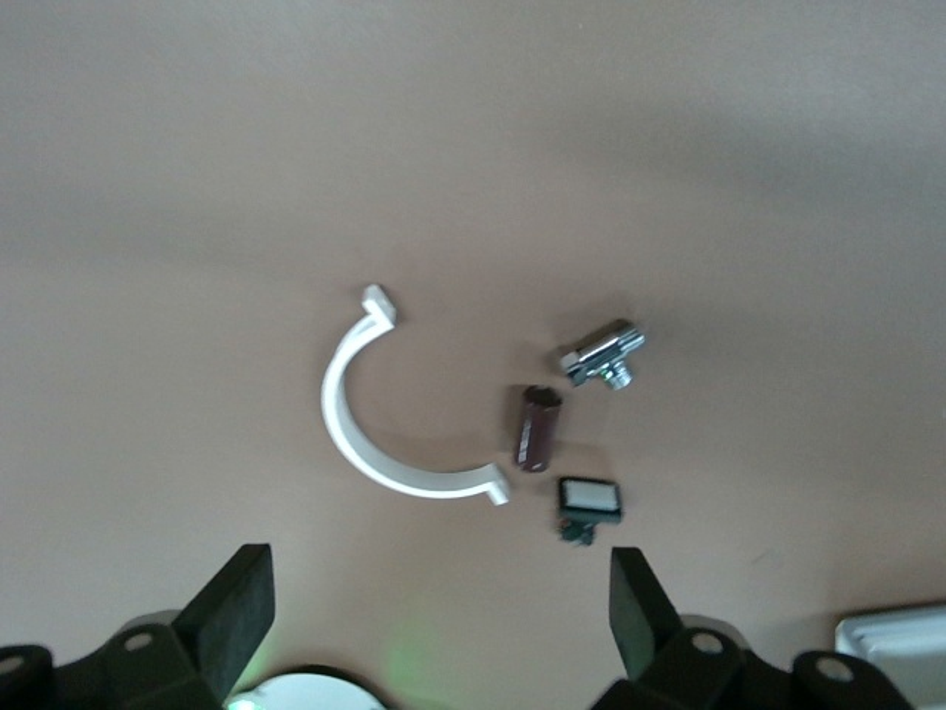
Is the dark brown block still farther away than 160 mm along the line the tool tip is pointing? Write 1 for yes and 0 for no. 1
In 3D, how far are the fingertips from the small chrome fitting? 264 mm
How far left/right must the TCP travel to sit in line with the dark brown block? 54 mm to the right
